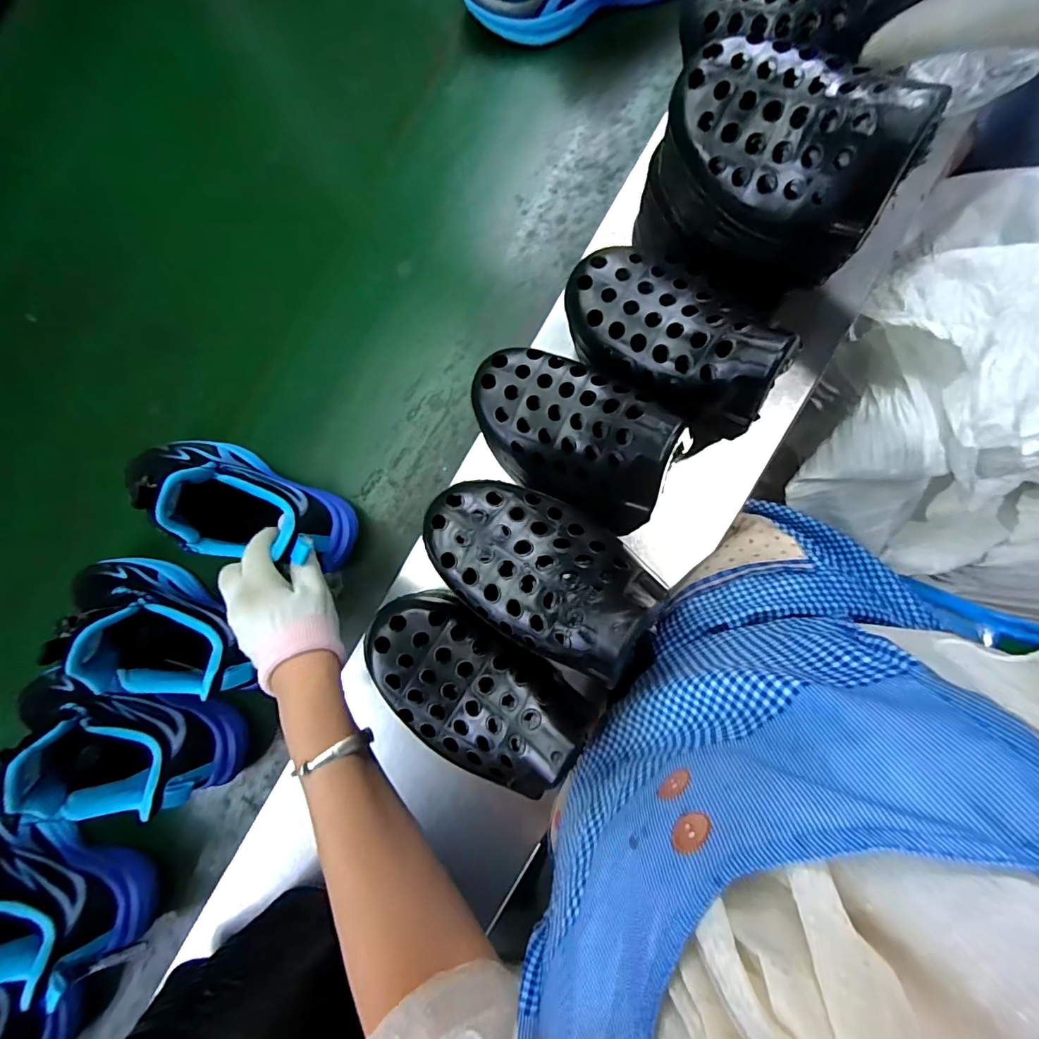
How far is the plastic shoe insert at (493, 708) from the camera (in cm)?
28.0
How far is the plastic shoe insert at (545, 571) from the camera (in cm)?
26.6
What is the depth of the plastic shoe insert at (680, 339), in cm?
30.3
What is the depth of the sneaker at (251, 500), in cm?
42.2
